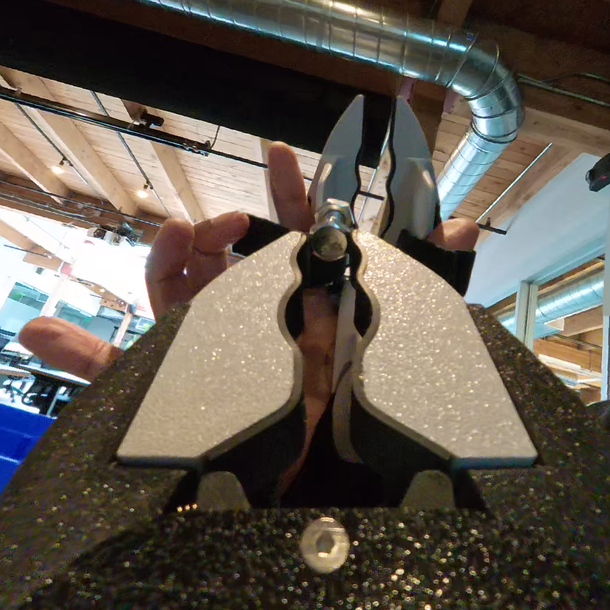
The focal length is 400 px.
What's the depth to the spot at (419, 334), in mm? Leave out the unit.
88

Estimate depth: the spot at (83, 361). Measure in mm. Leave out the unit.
157

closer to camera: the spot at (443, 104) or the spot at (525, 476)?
spot at (525, 476)

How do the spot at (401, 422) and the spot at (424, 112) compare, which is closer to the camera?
spot at (401, 422)

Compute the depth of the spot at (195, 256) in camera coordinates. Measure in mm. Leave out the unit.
176

